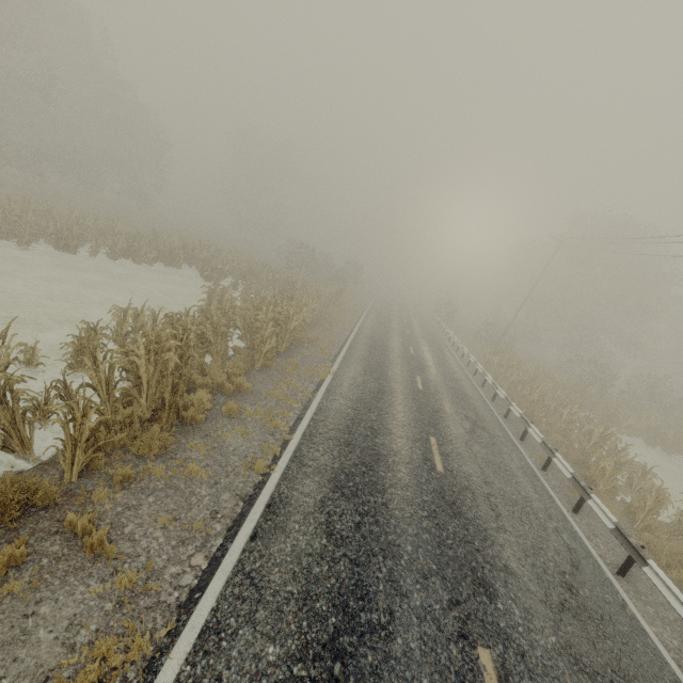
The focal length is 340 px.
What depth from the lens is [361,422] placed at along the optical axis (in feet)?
31.9

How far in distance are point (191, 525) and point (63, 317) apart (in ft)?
34.7

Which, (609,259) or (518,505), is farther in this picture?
(609,259)

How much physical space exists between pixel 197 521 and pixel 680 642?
353 inches

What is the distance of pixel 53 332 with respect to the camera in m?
10.7

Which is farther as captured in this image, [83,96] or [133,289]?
[83,96]

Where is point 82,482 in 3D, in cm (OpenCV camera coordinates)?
(-398, 218, 525)

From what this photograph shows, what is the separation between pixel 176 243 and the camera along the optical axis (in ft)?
81.4

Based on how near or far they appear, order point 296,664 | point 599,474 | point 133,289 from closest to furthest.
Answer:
point 296,664, point 599,474, point 133,289

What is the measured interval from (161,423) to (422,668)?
575 cm

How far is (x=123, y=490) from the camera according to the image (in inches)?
211

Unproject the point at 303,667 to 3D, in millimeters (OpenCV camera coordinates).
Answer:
(-419, 3608, 3779)

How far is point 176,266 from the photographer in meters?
22.4

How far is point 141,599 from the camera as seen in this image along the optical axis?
4074 mm

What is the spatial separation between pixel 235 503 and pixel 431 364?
14.9 m

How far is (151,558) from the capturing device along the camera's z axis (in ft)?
14.9

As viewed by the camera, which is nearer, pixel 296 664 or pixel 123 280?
pixel 296 664

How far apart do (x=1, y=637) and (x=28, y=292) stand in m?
13.4

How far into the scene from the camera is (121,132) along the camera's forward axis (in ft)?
111

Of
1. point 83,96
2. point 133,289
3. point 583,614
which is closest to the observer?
point 583,614
